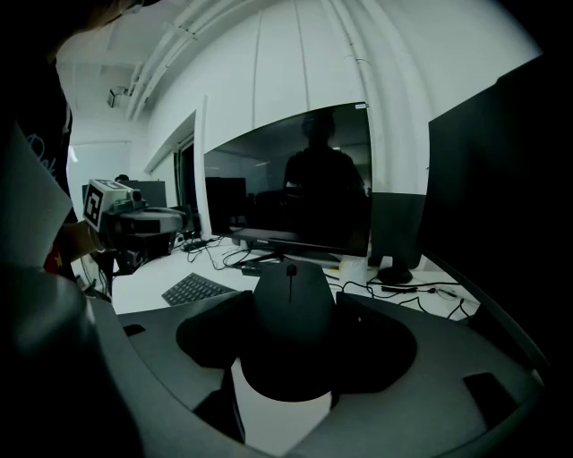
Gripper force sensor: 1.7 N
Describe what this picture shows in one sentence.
A fisheye view past a dark gripper shows a white desk with a keyboard, cables and dark monitors, with a person partly visible at the left edge.
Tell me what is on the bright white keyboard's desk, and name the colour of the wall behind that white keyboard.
The keyboard is dark rather than white, and the wall behind the desk is white.
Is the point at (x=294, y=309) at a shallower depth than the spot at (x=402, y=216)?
Yes.
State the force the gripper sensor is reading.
1.7 N
